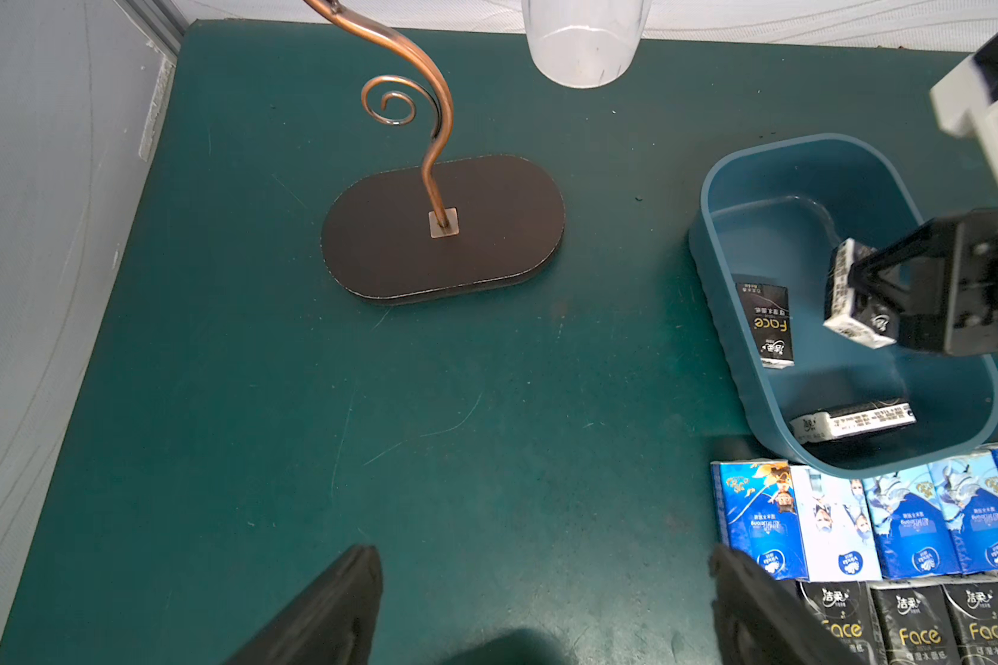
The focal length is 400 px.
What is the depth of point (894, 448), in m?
0.299
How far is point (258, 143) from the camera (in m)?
0.399
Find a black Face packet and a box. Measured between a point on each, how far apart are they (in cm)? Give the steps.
Black Face packet: pixel (840, 603), depth ≈ 27.4 cm
Box: pixel (760, 529), depth ≈ 28.4 cm
Gap across the image ≈ 6.5 cm
Depth gap = 28.4 − 27.4 = 1.0 cm
Distance = √(gap across the image² + depth gap²) = √(6.5² + 1.0²) = 6.6 cm
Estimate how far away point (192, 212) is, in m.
0.381
